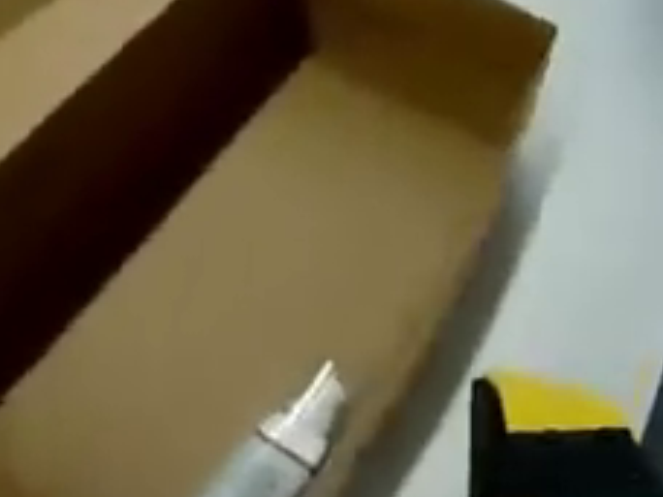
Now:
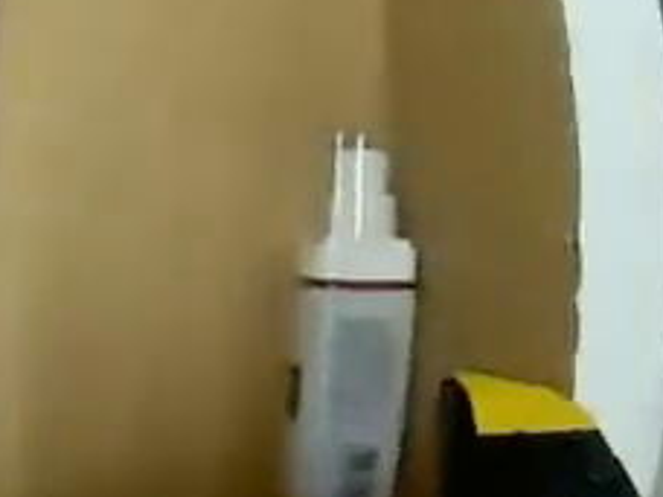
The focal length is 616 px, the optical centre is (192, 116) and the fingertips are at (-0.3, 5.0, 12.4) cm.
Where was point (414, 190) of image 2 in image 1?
[348, 418]
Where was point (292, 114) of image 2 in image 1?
[309, 348]
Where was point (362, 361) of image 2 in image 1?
[254, 495]
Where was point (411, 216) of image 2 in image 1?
[337, 431]
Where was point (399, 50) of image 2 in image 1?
[397, 338]
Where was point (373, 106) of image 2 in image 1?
[363, 363]
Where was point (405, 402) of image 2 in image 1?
out of view
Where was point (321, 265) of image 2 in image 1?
[271, 428]
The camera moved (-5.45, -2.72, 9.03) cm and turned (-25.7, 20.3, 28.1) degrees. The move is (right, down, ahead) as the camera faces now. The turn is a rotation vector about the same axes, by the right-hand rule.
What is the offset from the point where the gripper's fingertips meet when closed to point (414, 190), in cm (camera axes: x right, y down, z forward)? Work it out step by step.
Match in image 1: (348, 418)
Lens distortion: too large to triangulate
Depth ≈ 15.5 cm
Right of the camera ≈ 5.9 cm
Down from the camera ≈ 2.0 cm
From the fingertips = (right, down, depth) − fingertips = (5.9, 2.0, 15.5) − (-0.3, 5.0, 12.4) = (6.2, -3.0, 3.1) cm
Between the fingers? no
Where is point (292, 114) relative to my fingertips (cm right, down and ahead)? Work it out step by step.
Match in image 1: (309, 348)
Lens distortion: too large to triangulate
Depth ≈ 17.9 cm
Right of the camera = (x − centre x) × depth / focal length = (292 − 192) × 17.9 / 616 = 2.9 cm
Down from the camera = (y − centre y) × depth / focal length = (114 − 116) × 17.9 / 616 = -0.1 cm
From the fingertips = (right, down, depth) − fingertips = (2.9, -0.1, 17.9) − (-0.3, 5.0, 12.4) = (3.2, -5.1, 5.5) cm
Between the fingers? no
